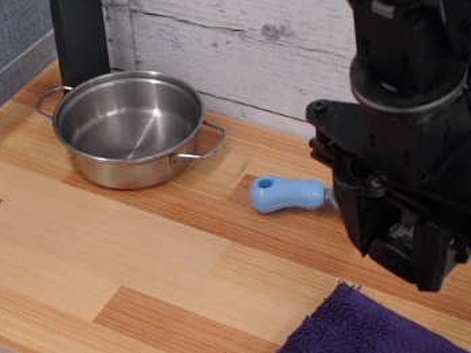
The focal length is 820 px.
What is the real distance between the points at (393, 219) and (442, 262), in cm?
5.7
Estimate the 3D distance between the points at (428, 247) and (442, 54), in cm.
8.7
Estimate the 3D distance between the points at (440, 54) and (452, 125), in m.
0.041
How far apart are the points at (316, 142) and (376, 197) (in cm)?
3.6
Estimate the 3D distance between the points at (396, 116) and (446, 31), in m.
0.035
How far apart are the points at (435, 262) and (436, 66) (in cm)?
9.2
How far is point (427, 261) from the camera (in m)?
0.334
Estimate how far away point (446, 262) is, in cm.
32.4
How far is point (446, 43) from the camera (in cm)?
26.3
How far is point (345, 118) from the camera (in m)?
0.336
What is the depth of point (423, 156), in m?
0.294
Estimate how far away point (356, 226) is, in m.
0.360
